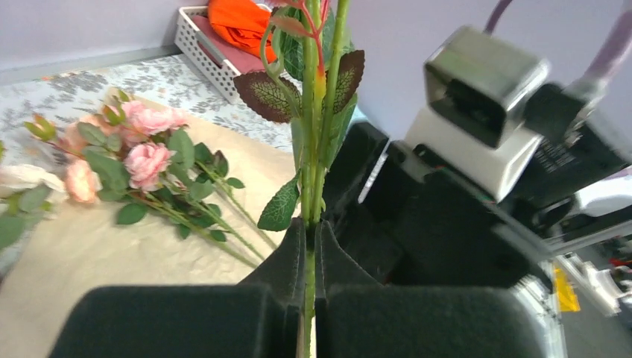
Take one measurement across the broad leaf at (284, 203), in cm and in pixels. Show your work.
Real size ≈ 1.1 cm
Edge pixels: (272, 198), (294, 207)
Size in the image = √((294 − 272)² + (207 − 198)²) = 24 px
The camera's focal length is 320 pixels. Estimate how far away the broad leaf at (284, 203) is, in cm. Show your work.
Depth = focal length × real size / size in the image = 320 × 1.1 / 24 = 14.7 cm
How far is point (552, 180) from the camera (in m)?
0.187
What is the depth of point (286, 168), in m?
0.696
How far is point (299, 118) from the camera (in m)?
0.129
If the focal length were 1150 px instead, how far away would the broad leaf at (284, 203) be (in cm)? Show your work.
Depth = focal length × real size / size in the image = 1150 × 1.1 / 24 = 52.7 cm
